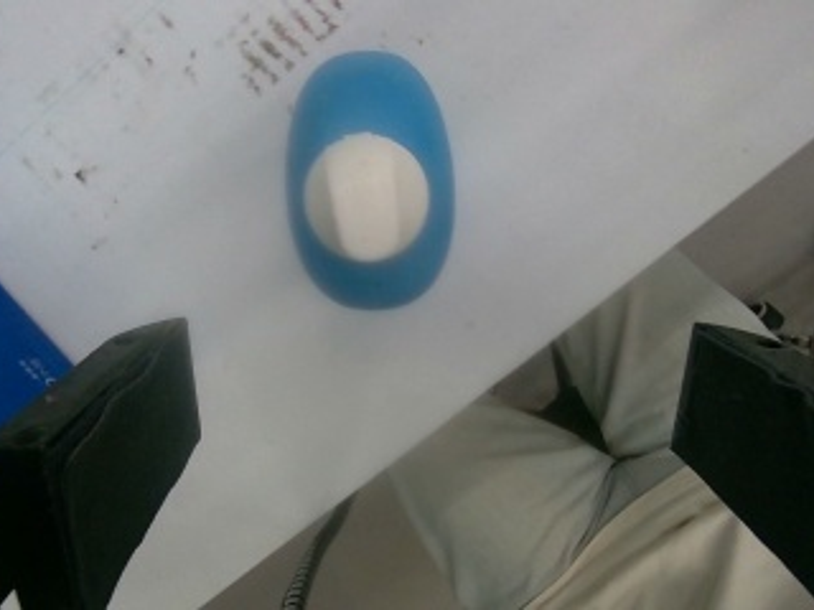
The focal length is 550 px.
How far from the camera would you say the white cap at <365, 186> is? 13.5 centimeters
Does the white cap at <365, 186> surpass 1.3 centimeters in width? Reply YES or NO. YES
